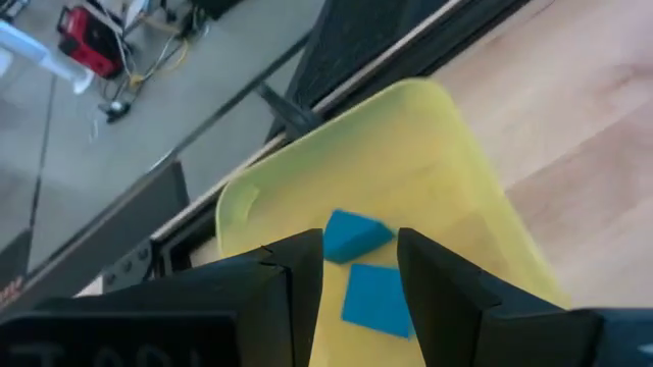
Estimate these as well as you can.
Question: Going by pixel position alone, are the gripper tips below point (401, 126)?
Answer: yes

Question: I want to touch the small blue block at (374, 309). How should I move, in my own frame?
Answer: 1.2 cm right, 5.8 cm down, 3.8 cm forward

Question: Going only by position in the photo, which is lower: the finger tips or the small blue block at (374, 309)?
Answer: the small blue block at (374, 309)

